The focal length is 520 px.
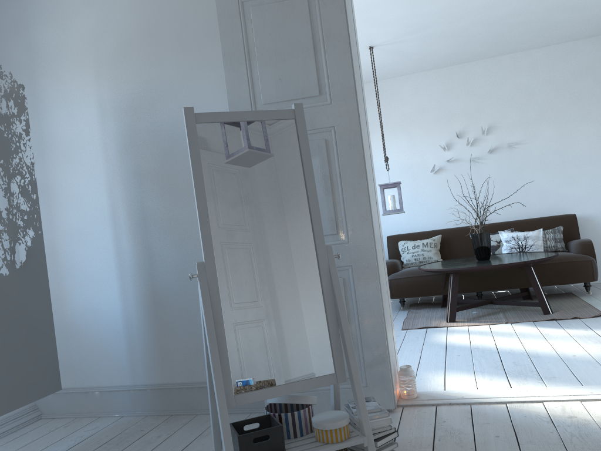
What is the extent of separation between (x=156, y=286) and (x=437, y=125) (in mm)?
4534

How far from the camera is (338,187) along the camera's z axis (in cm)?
267

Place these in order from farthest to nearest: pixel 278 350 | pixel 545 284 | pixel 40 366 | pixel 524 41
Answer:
pixel 524 41, pixel 545 284, pixel 40 366, pixel 278 350

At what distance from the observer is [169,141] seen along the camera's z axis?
120 inches

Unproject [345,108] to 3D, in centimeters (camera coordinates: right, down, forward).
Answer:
(23, -65, 266)

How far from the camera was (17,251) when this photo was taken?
133 inches

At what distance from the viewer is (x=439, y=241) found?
615 centimetres

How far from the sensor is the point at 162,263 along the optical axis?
122 inches

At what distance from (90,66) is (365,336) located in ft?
7.57

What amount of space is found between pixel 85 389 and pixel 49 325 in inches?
23.9

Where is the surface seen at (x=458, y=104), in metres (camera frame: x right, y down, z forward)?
(1.94, -1.60, 6.38)

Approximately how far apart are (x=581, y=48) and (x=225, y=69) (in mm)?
5037

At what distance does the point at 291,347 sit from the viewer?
200 centimetres

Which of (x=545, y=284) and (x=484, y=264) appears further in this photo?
(x=545, y=284)

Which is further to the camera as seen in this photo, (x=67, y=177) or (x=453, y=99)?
(x=453, y=99)

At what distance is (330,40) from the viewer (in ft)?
8.74

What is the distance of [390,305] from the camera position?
117 inches

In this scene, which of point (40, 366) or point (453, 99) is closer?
point (40, 366)

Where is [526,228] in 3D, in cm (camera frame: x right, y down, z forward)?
(259, -7, 597)

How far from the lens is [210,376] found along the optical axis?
200cm

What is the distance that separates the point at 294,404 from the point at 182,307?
1.14 meters

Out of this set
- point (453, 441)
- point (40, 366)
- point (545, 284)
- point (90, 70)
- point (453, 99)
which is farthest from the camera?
point (453, 99)

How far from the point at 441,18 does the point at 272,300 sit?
12.9 feet
